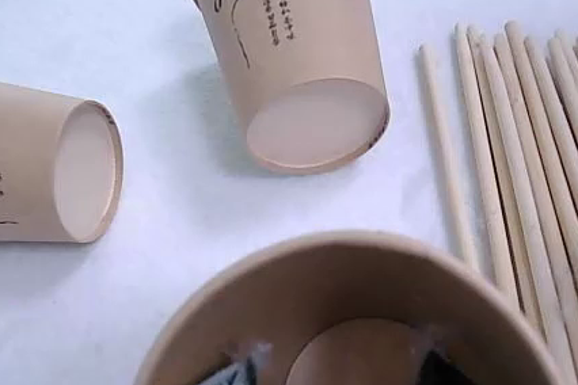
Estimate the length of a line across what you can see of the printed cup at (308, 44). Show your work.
Physical span ~ 5.8 cm
Edges: (217, 58), (375, 34)
Span in the image = sqrt((375 - 217)**2 + (58 - 34)**2) = 160 px
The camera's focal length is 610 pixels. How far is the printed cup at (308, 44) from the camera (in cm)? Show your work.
Depth = focal length * physical span / span in the image = 610 * 5.8 / 160 = 22.1 cm
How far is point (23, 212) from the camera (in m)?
0.212
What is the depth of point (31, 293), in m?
0.239
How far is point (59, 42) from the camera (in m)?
0.323
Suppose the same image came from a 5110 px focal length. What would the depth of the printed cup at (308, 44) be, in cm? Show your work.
Depth = focal length * physical span / span in the image = 5110 * 5.8 / 160 = 185.2 cm
